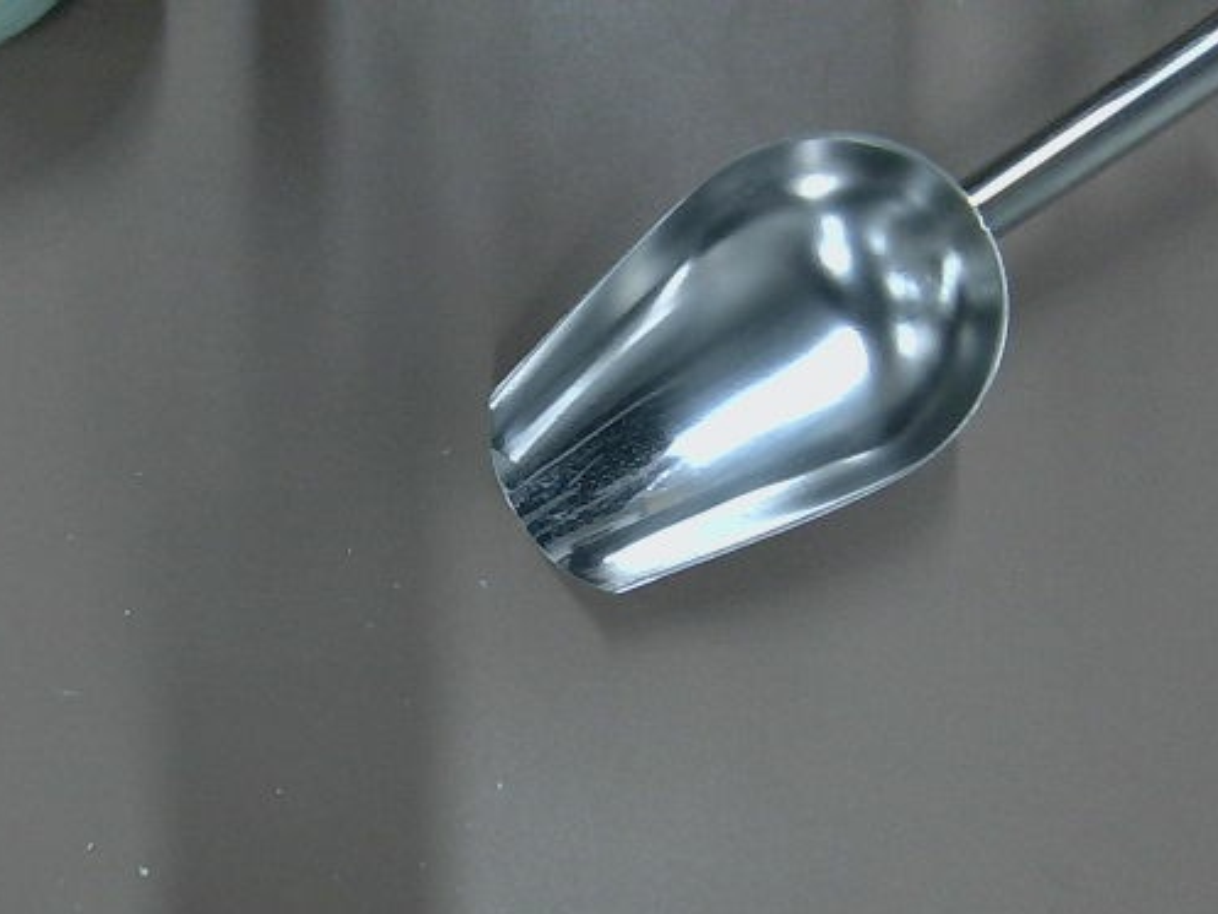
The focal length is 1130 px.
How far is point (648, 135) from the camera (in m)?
0.342
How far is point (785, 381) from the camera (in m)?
0.316
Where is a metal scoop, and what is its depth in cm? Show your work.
Pixel: (760, 356)
Edges: (835, 136), (957, 433)
Size in pixels = √((957 − 835)² + (433 − 136)²) = 321 px
Physical size ≈ 8.6 cm
Distance = focal length × physical size ÷ size in pixels = 1130 × 8.6 ÷ 321 = 30.3 cm
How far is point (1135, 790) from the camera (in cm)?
33.2
